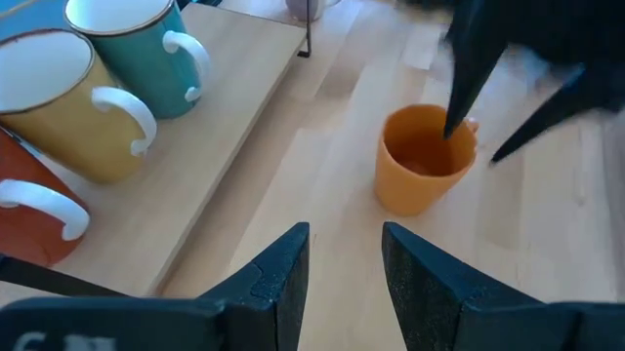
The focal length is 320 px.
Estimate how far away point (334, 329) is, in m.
0.309
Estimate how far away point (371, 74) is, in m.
0.479
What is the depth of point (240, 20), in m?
0.469
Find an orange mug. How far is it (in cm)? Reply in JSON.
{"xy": [424, 162], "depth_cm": 36.5}
